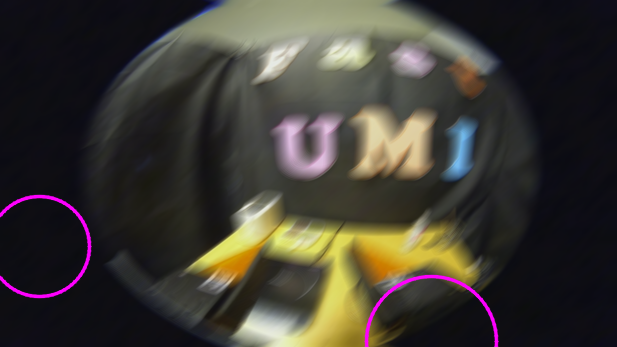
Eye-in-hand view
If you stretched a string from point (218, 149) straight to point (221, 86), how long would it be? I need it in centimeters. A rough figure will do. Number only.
46

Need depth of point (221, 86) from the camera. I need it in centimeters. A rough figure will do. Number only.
67

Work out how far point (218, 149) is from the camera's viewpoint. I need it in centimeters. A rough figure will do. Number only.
77

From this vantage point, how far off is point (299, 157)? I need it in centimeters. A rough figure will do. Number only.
72

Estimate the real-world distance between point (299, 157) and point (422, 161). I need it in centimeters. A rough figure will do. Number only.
58

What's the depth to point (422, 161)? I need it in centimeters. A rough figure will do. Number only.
54

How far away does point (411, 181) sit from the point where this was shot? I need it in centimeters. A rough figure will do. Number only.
58

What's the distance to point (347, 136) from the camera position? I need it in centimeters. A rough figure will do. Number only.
62

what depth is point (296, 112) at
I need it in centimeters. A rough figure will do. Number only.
68

